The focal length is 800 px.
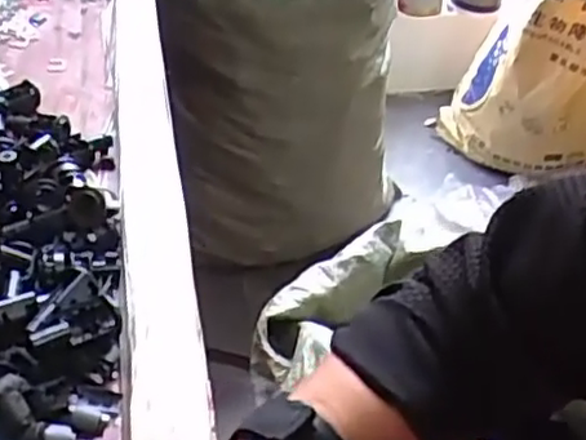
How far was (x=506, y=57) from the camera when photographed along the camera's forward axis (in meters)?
1.579

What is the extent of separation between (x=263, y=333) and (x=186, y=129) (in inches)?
24.02

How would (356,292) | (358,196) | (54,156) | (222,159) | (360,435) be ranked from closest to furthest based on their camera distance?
(360,435) → (54,156) → (356,292) → (222,159) → (358,196)

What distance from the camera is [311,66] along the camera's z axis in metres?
1.190

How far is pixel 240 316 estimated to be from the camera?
60.73 inches

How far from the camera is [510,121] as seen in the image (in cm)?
165.8

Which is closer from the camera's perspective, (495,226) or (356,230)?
(495,226)

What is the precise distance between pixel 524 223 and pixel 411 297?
6.8 centimetres

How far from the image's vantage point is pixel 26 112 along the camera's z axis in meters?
0.679

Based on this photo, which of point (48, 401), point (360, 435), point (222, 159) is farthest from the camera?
point (222, 159)

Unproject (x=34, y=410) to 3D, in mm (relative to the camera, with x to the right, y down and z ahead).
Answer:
(-143, 105, 443)

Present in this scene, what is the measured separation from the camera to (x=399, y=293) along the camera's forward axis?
1.280ft

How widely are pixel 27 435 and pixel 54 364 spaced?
43mm

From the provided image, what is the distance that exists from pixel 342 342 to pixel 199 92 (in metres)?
0.900

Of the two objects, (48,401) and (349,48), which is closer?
(48,401)

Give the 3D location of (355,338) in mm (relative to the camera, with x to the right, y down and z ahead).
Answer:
(29, 55, 376)

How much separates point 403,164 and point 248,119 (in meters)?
0.675

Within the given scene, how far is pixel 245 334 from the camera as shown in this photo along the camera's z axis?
5.018 ft

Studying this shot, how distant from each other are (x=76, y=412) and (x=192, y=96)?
2.742ft

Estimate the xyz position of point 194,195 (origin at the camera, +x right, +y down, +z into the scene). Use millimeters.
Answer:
(-169, -42, 1359)

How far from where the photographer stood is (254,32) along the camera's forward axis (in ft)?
3.778

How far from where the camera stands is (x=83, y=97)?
2.376 feet

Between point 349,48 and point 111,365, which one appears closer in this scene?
point 111,365
